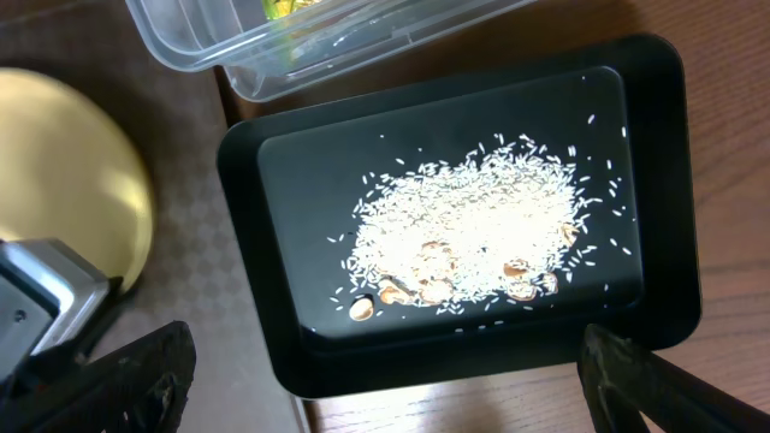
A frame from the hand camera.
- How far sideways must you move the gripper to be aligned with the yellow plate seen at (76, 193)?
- Left: 8.9 inches.
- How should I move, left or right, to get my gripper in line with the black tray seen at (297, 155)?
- Left.
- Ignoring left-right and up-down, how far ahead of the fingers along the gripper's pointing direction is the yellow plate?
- 7.5 inches.
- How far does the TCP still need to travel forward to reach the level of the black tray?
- 7.5 inches.
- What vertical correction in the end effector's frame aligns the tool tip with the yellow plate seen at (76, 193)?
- Down: 1.3 inches.
